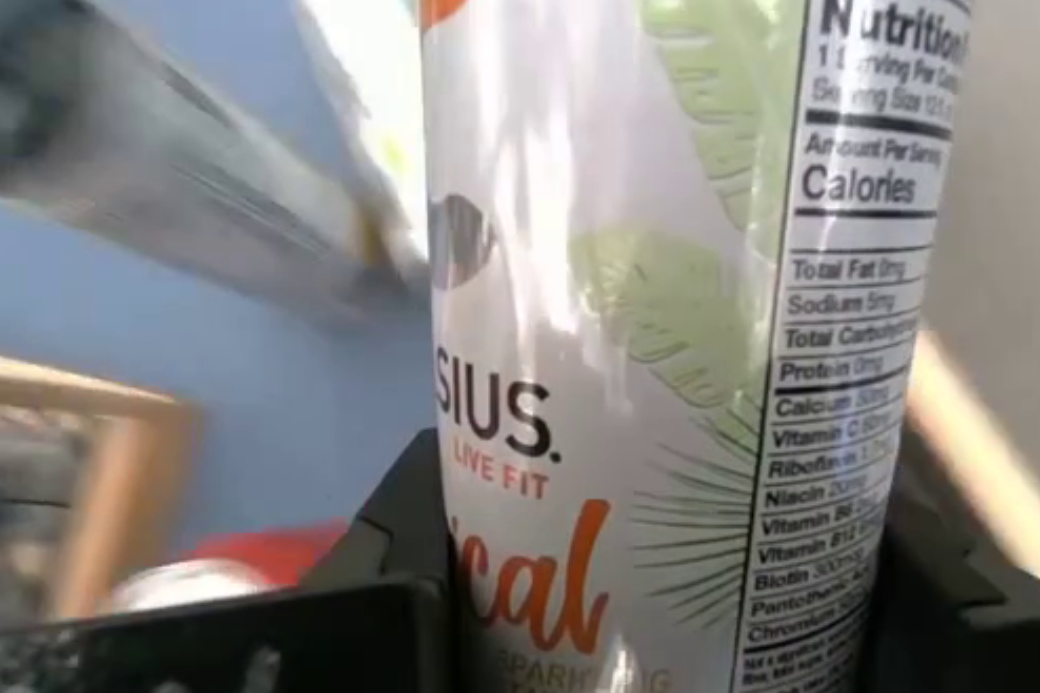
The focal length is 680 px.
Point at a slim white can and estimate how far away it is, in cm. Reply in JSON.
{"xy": [643, 352], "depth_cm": 5.8}
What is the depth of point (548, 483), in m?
0.062
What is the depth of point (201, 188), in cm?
17.9
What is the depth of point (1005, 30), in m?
0.281
